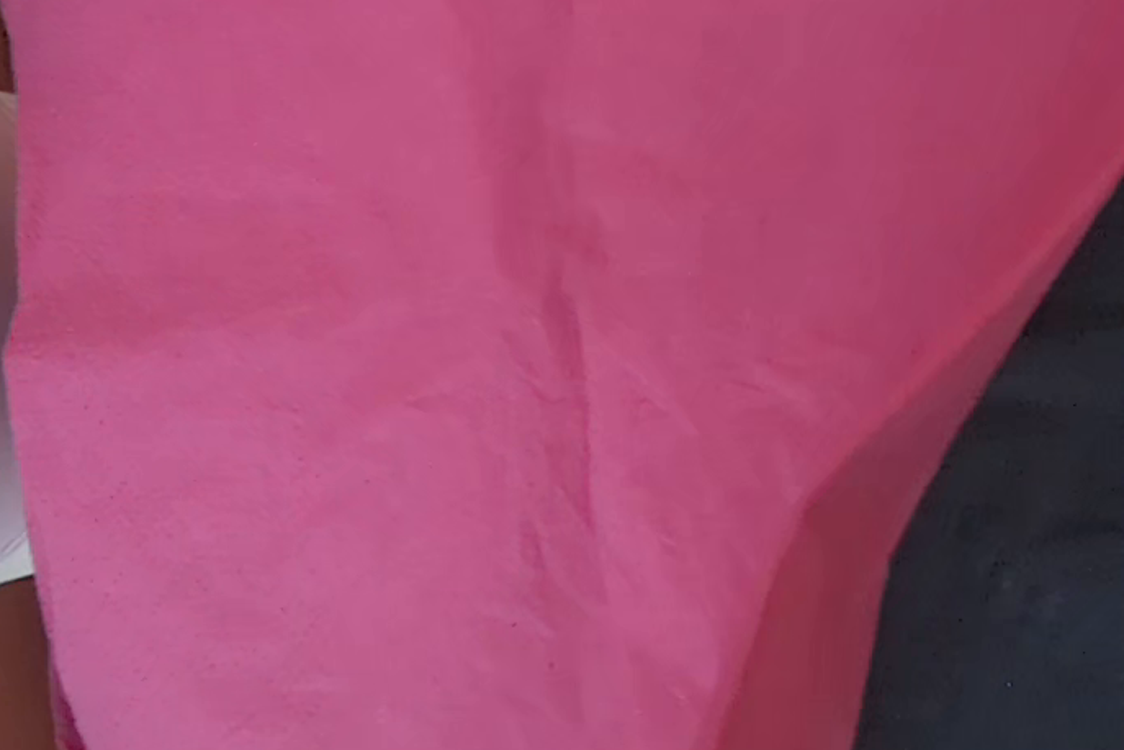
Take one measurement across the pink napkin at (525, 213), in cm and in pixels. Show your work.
True size ≈ 15.7 cm
Edges: (22, 141), (1042, 287)
Apparent size = sqrt((1042 - 22)^2 + (287 - 141)^2) = 1030 px
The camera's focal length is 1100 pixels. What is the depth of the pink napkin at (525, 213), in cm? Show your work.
Depth = focal length * true size / apparent size = 1100 * 15.7 / 1030 = 16.8 cm
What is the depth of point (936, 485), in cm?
15.3
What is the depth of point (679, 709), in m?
0.16
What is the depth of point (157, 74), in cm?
17.0
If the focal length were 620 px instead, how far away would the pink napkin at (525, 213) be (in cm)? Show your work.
Depth = focal length * true size / apparent size = 620 * 15.7 / 1030 = 9.5 cm
